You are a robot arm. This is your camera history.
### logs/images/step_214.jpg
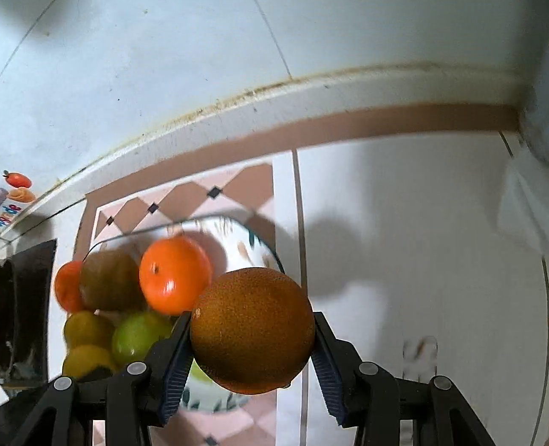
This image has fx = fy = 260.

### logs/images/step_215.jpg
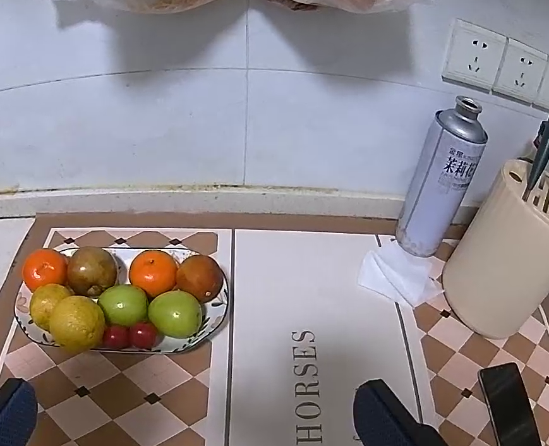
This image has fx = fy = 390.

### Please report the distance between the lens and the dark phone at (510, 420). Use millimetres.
roughly 388mm

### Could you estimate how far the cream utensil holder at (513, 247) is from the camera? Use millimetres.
roughly 406mm

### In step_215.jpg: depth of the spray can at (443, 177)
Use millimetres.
roughly 493mm

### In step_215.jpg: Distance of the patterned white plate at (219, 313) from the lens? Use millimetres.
roughly 444mm

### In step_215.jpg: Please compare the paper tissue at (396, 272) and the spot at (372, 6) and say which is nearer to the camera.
the spot at (372, 6)

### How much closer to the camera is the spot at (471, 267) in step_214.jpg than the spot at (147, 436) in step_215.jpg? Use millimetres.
185mm

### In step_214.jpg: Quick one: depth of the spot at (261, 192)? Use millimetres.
roughly 240mm

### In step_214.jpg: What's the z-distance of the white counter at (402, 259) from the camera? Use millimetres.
roughly 182mm

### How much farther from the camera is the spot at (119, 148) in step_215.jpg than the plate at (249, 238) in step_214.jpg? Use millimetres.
328mm

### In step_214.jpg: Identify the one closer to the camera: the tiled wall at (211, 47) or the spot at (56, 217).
the tiled wall at (211, 47)

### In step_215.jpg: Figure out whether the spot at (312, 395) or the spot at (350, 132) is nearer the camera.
the spot at (312, 395)

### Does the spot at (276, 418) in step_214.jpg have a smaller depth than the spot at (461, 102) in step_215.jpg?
yes

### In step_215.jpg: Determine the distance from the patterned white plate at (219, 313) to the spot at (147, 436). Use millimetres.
roughly 164mm

